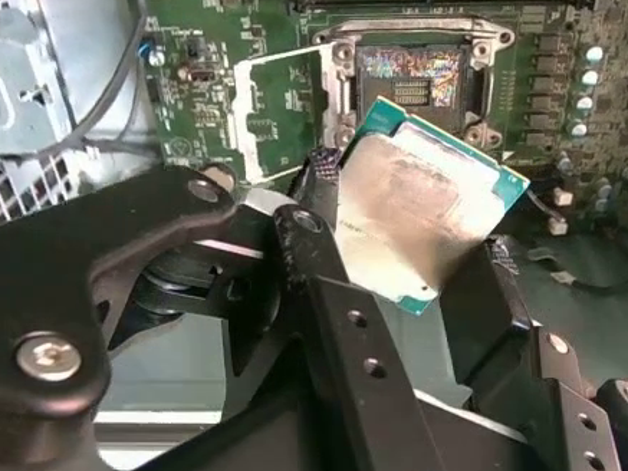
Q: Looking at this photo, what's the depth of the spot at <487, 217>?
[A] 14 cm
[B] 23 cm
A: A
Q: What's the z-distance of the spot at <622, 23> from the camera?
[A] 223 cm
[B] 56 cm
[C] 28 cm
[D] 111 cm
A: C
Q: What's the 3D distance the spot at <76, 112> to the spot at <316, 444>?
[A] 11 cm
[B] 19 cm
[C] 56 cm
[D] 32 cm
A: D
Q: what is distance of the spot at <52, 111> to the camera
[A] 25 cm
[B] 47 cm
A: A
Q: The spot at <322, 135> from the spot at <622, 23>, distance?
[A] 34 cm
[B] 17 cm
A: B
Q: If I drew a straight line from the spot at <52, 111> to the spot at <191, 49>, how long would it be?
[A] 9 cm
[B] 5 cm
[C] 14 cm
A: A
